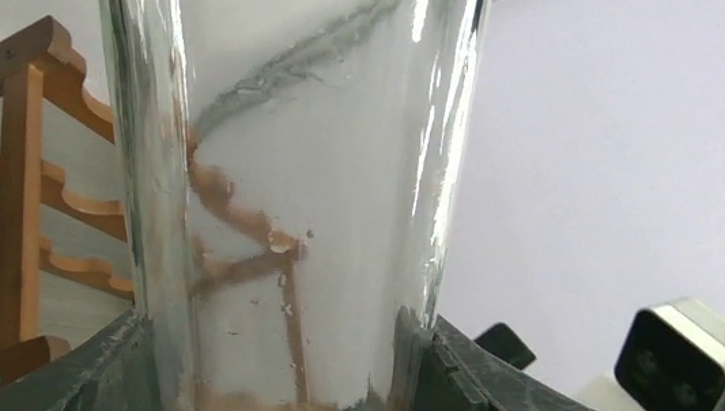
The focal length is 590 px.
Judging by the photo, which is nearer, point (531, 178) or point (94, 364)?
point (94, 364)

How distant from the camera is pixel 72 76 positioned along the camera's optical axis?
372 millimetres

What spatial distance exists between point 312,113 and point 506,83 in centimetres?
70.5

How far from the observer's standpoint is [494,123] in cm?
75.3

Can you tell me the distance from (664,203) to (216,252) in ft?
2.21

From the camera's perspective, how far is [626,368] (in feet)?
0.82

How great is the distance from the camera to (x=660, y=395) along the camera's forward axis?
23.8 centimetres

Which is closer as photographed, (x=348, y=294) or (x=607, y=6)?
(x=348, y=294)

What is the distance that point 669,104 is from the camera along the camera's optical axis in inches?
27.75

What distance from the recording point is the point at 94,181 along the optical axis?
0.76m

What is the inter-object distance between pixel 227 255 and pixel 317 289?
0.68 inches

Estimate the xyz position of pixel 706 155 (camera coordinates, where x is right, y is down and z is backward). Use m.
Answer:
(0.365, -0.051, -0.680)

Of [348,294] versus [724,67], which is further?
[724,67]

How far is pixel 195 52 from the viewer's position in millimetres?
90

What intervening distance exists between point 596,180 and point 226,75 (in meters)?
0.67

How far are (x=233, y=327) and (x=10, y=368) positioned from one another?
0.22 meters

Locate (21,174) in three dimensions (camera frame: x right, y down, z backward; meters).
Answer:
(-0.192, -0.018, -0.311)

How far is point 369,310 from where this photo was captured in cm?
11.1

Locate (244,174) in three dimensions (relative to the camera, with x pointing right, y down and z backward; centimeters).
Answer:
(-2.0, -0.5, -9.7)

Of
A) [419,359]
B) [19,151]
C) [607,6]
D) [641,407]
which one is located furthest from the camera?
[607,6]

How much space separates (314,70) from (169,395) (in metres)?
0.07

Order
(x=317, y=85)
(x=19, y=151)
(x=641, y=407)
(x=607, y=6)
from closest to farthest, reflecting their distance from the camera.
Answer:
(x=317, y=85) < (x=641, y=407) < (x=19, y=151) < (x=607, y=6)

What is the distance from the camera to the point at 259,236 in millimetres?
101
